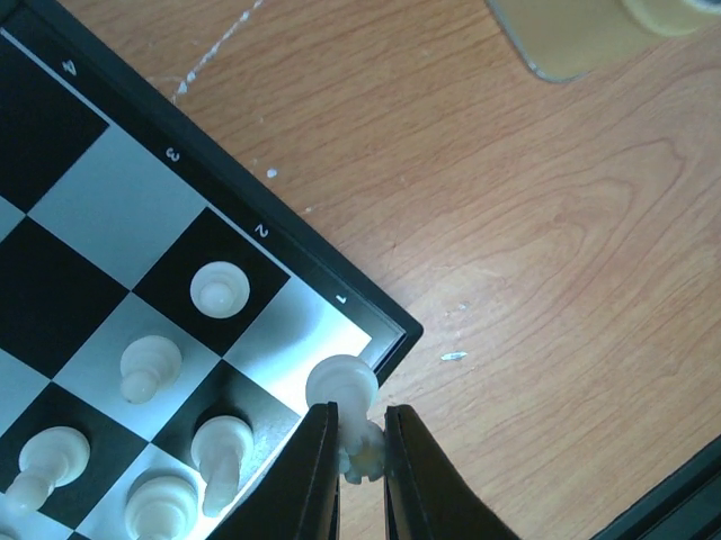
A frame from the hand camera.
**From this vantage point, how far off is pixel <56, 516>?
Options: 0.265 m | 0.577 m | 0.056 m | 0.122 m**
0.122 m

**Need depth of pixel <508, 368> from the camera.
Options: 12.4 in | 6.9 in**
6.9 in

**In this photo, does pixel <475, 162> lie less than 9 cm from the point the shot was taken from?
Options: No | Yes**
No

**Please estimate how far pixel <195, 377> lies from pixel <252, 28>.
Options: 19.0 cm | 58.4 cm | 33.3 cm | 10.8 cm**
10.8 cm

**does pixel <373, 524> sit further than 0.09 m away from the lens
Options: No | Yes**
Yes

